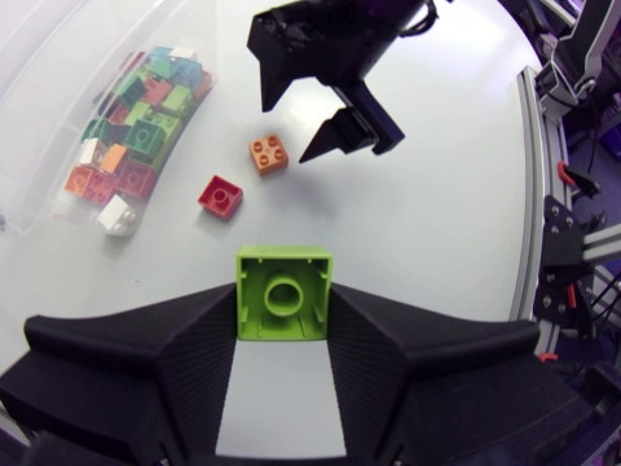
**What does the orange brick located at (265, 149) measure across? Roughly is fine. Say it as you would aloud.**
Thirty-two millimetres

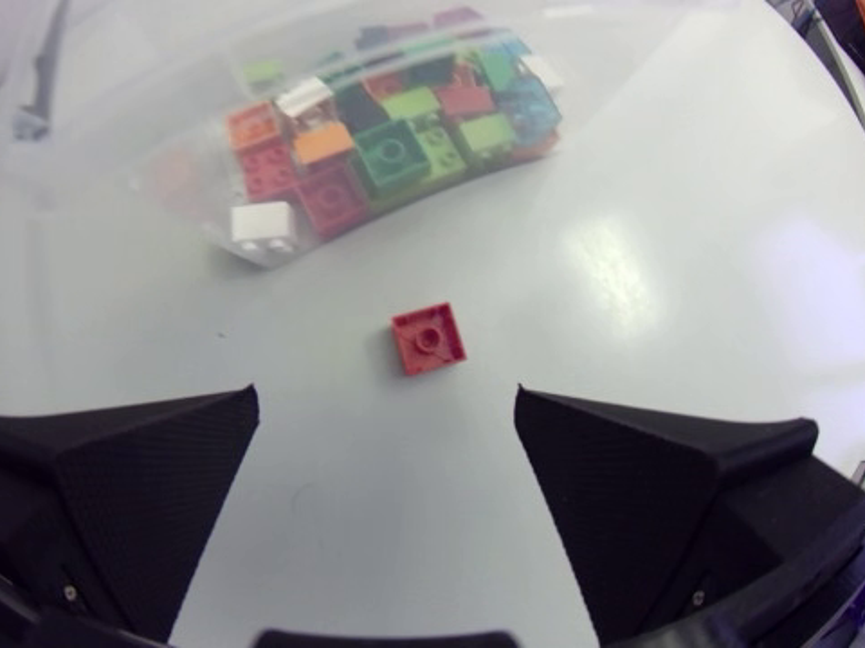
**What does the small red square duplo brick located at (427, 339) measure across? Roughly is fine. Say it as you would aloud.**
Thirty-two millimetres

